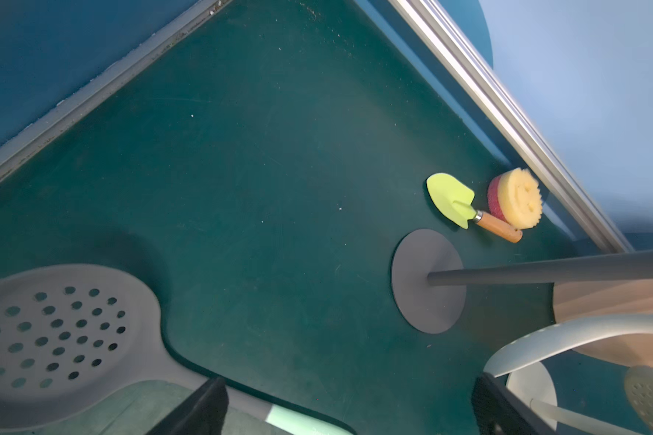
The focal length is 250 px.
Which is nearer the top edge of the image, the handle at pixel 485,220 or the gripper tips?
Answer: the handle at pixel 485,220
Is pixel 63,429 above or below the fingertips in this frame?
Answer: below
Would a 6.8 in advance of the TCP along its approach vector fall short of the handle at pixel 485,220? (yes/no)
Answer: yes
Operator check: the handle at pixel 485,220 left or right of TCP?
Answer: right
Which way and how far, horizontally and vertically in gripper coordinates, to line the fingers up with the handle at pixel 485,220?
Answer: 8.5 in right, 2.5 in down
